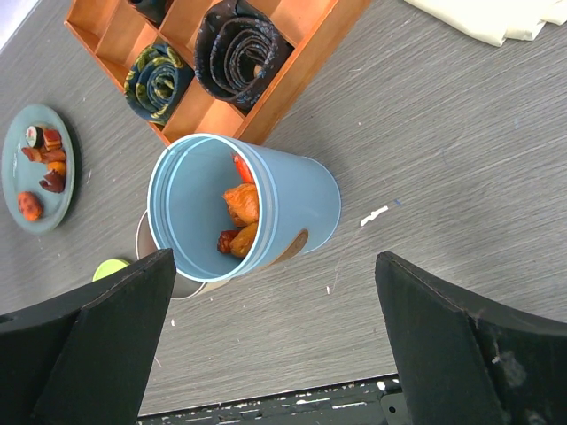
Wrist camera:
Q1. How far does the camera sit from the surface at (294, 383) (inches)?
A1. 15.4 inches, roughly.

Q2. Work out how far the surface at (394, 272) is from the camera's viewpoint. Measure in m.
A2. Around 0.124 metres.

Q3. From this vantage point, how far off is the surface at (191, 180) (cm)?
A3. Approximately 29.1 centimetres.

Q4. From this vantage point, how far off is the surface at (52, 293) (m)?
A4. 0.612 metres or so.

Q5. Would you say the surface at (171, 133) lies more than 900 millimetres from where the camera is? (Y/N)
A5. N

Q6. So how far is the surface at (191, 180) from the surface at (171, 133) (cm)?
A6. 14.9 centimetres or so.

